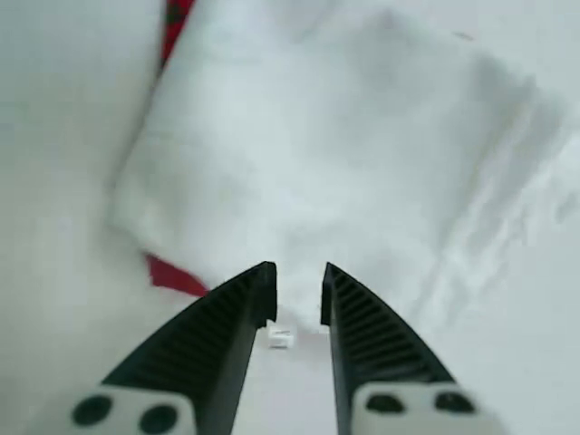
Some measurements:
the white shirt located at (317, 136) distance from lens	205 mm
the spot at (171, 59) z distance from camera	192 mm
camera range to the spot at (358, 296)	115 mm
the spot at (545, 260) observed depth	229 mm
